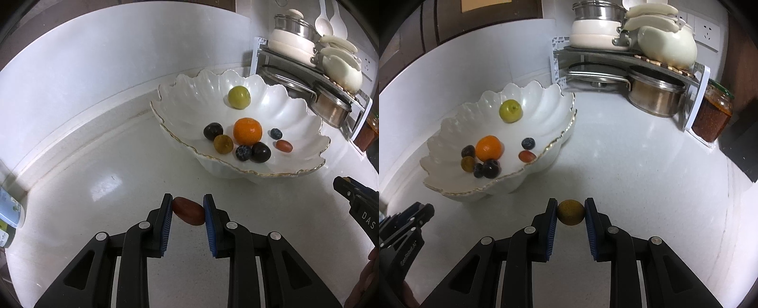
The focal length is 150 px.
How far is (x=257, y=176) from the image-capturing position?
11.7 centimetres

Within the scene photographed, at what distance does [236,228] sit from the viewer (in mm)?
72

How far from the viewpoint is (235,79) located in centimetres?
27.8

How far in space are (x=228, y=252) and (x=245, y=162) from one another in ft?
0.47

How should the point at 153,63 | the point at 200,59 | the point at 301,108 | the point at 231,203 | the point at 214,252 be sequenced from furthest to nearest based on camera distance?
1. the point at 200,59
2. the point at 153,63
3. the point at 301,108
4. the point at 231,203
5. the point at 214,252

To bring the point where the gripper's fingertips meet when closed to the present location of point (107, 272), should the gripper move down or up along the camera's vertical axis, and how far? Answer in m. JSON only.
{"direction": "down", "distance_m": 0.018}

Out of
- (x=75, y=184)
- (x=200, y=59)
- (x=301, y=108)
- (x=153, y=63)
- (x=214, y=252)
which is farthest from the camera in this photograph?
(x=200, y=59)

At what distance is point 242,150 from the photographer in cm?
18.1

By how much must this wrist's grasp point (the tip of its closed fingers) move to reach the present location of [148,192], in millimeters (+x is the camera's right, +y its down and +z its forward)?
(-49, 5, 46)

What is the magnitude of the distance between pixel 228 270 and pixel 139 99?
31.7 cm

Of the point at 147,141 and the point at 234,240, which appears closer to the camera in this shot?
the point at 234,240

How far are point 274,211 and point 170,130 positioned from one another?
0.16 meters

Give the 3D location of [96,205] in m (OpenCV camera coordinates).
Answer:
(-0.124, 0.061, 0.162)

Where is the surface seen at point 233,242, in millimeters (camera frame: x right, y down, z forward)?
(24, 42, 64)

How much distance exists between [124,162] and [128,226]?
0.10 m

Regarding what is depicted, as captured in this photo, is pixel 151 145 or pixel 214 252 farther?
pixel 151 145

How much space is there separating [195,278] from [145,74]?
0.34 meters

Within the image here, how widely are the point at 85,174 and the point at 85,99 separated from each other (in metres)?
0.14

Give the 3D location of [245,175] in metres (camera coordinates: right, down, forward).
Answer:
(0.051, 0.013, 0.121)

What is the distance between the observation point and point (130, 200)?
16.9 cm

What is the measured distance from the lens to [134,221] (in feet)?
0.50

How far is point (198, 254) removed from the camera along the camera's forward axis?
0.417 ft

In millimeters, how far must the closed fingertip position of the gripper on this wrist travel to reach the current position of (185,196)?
42

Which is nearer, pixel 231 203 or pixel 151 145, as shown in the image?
pixel 231 203

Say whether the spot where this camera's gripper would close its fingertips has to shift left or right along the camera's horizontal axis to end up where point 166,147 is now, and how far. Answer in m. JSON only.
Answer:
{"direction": "left", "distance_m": 0.033}

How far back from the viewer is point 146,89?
0.895ft

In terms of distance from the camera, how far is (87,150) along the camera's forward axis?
0.23 meters
